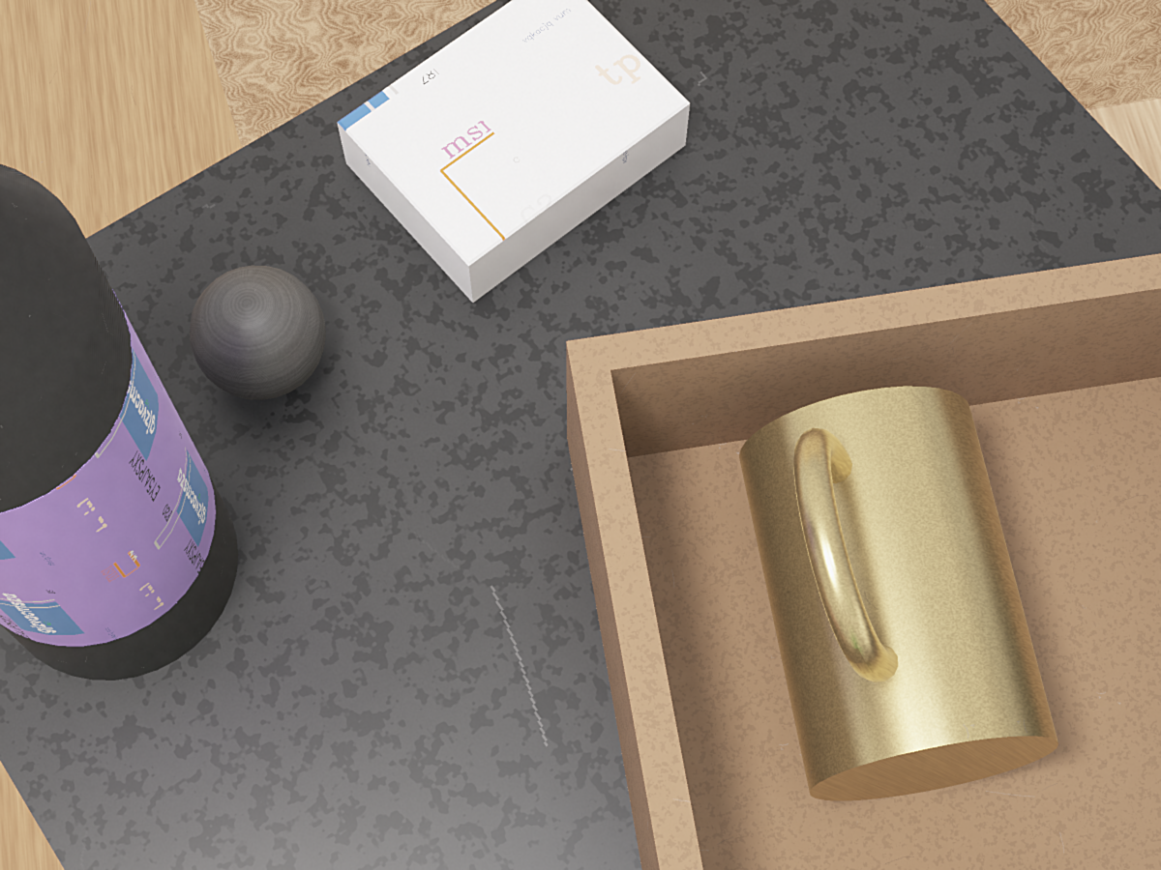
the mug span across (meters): 0.068
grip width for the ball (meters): 0.042
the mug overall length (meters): 0.118
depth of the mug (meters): 0.500
